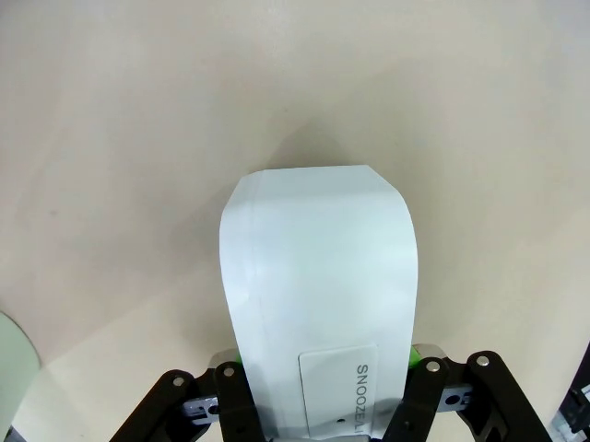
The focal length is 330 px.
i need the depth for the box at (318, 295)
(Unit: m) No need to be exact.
about 0.08 metres
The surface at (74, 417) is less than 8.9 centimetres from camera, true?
no
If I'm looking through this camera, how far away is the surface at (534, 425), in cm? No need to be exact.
about 6 centimetres
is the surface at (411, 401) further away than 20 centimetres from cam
no
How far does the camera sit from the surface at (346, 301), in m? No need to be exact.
about 0.08 metres
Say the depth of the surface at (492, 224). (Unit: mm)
about 150 millimetres
